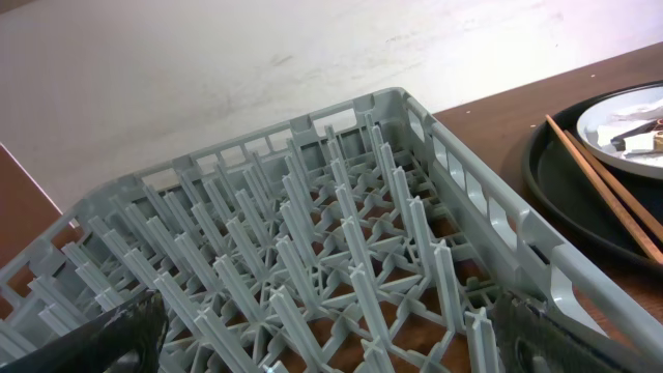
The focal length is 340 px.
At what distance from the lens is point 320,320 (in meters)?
0.294

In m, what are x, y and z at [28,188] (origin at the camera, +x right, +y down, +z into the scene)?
(-0.565, 0.001, 0.619)

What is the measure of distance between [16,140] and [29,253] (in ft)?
1.080

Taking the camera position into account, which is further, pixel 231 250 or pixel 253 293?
pixel 231 250

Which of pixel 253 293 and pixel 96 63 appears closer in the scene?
pixel 253 293

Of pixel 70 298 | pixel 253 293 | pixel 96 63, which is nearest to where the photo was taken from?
pixel 253 293

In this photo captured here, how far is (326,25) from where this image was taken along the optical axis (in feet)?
1.735

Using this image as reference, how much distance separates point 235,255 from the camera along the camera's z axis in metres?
0.395

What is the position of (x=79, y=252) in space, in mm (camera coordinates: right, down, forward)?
(-297, 76, 391)

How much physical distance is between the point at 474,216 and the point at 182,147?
1.724 ft

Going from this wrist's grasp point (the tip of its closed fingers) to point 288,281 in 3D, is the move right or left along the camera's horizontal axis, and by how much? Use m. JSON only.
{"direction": "left", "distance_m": 0.043}

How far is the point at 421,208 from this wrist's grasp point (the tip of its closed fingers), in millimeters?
172

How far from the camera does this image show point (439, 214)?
356 millimetres

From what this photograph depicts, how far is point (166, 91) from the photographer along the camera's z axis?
56.5 cm

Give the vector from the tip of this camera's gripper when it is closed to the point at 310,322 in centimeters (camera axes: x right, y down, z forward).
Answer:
(-1.9, 8.6, 20.2)

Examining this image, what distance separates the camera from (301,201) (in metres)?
0.390

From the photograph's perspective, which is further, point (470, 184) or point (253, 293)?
point (253, 293)

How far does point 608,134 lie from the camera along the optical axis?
14.38 inches

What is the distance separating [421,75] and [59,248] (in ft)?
1.929

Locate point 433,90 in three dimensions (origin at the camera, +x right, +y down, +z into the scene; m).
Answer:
(0.177, -0.170, 0.589)

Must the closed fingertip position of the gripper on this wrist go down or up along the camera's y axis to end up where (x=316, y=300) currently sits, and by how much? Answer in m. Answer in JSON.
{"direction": "down", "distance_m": 0.066}

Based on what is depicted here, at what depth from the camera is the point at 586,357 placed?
0.201 ft

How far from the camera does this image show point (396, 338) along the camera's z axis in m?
0.257

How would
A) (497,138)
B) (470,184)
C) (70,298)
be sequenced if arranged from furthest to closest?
(497,138) → (70,298) → (470,184)

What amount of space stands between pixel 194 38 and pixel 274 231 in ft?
1.119

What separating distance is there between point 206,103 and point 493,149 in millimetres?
461

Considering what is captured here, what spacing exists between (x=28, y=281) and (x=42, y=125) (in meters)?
0.334
